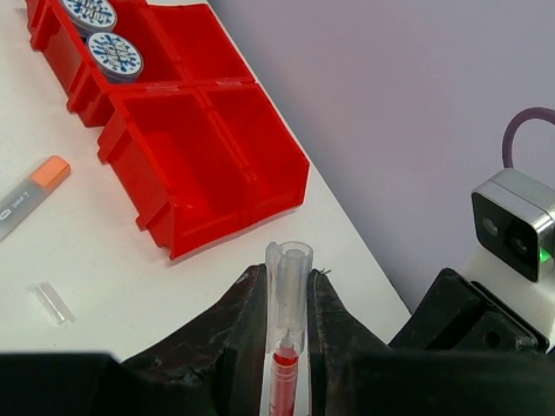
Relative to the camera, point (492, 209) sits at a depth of 8.3 in.
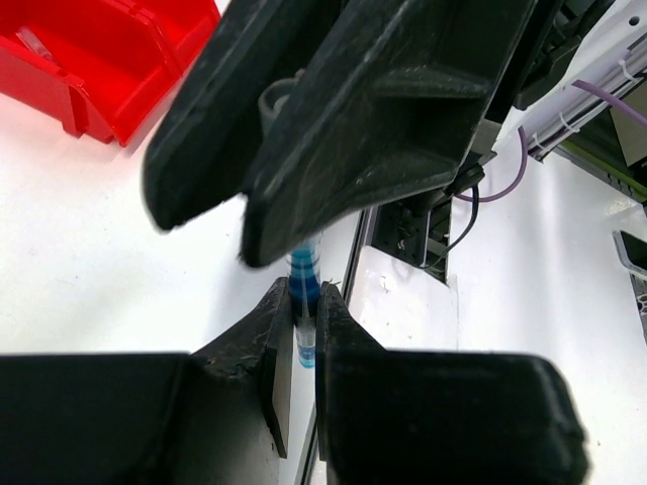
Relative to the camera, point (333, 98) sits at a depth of 2.6 in.
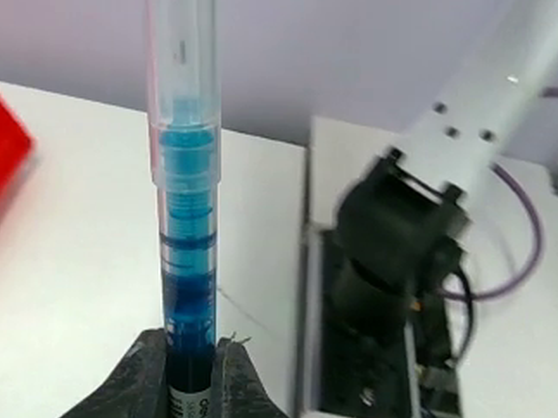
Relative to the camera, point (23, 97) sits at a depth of 27.8 in.
